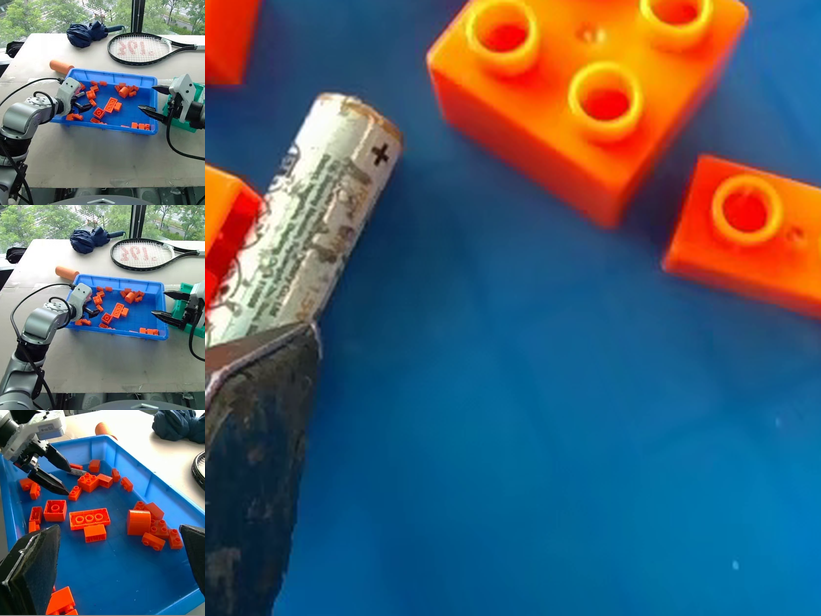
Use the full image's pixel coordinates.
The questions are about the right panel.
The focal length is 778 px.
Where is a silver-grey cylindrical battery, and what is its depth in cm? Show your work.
Position in the image: (312, 217)
Edge pixels: (259, 214), (347, 258)
Size in the image = √((347 − 259)² + (258 − 214)²) = 98 px
Physical size ≈ 1.3 cm
Depth = focal length × physical size ÷ size in the image = 778 × 1.3 ÷ 98 = 10.3 cm
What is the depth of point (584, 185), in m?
0.105
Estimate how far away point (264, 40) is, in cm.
12.5
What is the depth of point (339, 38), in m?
0.125
